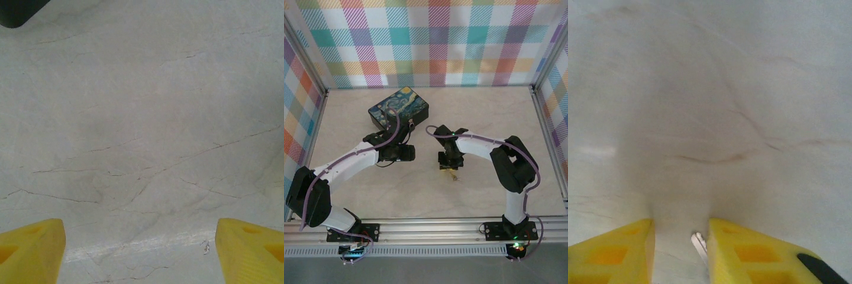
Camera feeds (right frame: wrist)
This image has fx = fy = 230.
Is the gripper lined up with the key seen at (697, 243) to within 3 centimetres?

yes

